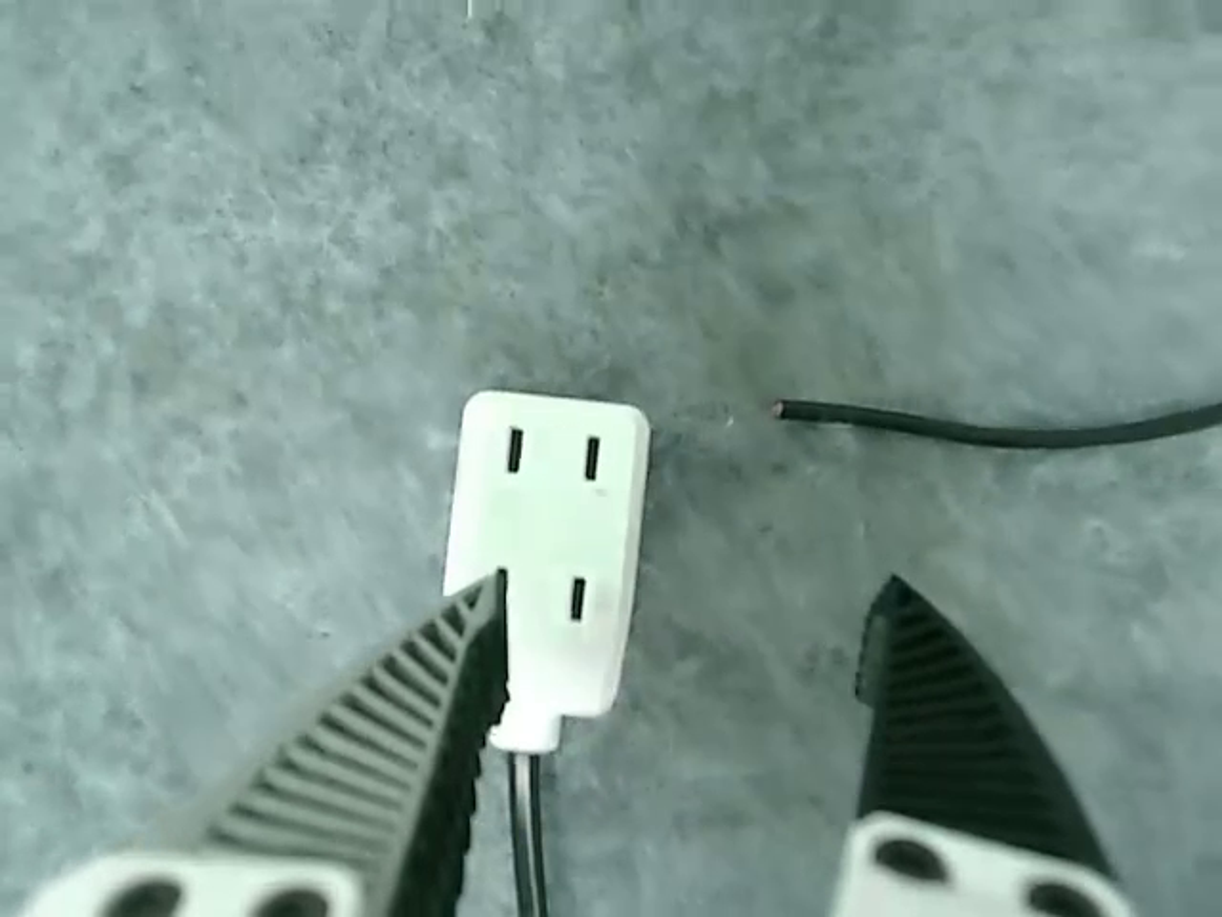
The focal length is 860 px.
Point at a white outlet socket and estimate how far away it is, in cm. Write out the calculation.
Pixel: (548, 518)
Edges: (521, 752), (558, 399)
Apparent size = √((558 - 521)² + (752 - 399)²) = 355 px
True size ≈ 5.8 cm
Distance from the camera = focal length · true size / apparent size = 860 · 5.8 / 355 = 14.1 cm
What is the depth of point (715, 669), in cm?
15.5
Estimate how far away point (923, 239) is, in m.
0.154
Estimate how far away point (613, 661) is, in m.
0.137
